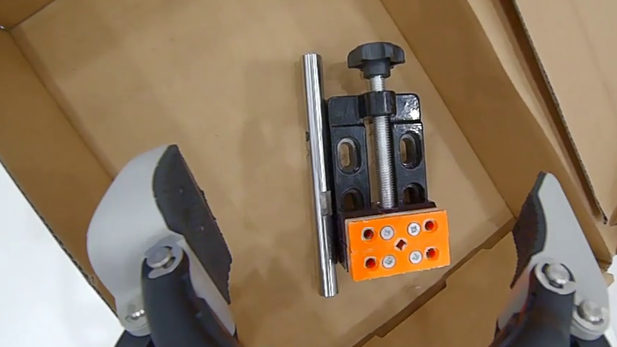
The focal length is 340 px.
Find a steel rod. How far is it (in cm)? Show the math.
Position in the image: (317, 174)
Edges: (310, 54), (329, 297)
Apparent size = √((329 − 310)² + (297 − 54)²) = 244 px
Physical size ≈ 15.0 cm
Distance from the camera = focal length × physical size ÷ apparent size = 340 × 15.0 ÷ 244 = 20.9 cm
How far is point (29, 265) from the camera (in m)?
0.190
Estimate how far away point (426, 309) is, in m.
0.229
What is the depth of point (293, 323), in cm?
22.1
